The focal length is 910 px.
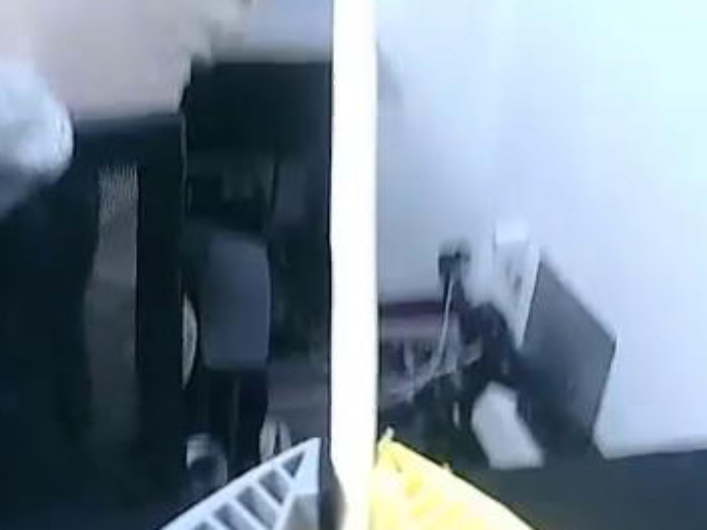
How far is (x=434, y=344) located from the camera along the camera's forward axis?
1.644 metres

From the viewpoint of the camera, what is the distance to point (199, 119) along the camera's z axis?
1.471m

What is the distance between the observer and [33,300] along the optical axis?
0.589 metres

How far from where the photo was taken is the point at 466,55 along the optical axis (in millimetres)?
1491

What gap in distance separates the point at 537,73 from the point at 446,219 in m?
0.352

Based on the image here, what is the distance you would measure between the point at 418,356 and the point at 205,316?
0.826m

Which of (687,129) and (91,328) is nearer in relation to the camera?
(91,328)

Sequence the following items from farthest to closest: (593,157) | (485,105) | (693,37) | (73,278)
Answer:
(485,105), (593,157), (693,37), (73,278)

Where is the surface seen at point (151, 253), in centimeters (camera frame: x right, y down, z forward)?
(-13.3, -0.7, 60.7)

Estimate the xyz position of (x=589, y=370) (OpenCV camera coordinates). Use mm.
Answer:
(337, 150, 1289)

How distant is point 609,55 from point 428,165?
461 mm

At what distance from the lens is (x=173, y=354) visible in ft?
2.231

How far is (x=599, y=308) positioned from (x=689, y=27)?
40.0 cm

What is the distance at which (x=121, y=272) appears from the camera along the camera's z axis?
60.8 centimetres

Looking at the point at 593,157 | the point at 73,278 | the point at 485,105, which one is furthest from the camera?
the point at 485,105

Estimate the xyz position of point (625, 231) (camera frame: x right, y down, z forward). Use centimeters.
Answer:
(35.4, -4.3, 118.1)

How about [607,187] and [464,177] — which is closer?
[607,187]

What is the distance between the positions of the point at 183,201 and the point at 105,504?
0.197 m

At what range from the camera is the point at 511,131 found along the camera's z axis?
57.31 inches

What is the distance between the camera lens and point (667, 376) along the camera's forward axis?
1.118 meters

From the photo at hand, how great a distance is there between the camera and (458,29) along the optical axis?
4.835 ft

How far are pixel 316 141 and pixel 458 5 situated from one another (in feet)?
1.022
